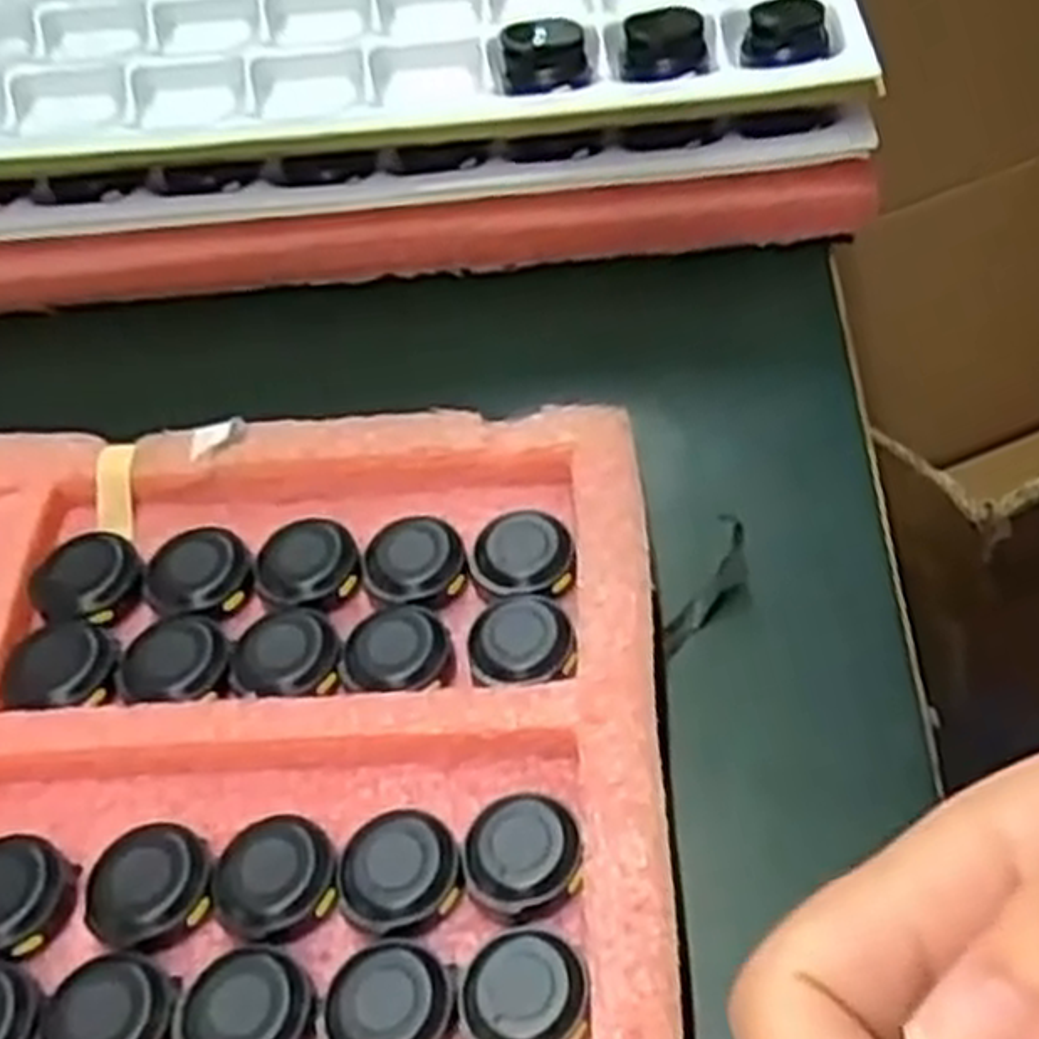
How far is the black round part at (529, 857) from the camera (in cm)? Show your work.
Edge pixels: (522, 792), (522, 922)
Physical size ≈ 3.2 cm
Size in pixels = 922 − 792 = 130 px
Focal length ≈ 1300 px
Depth = focal length × physical size / size in pixels = 1300 × 3.2 / 130 = 32.0 cm
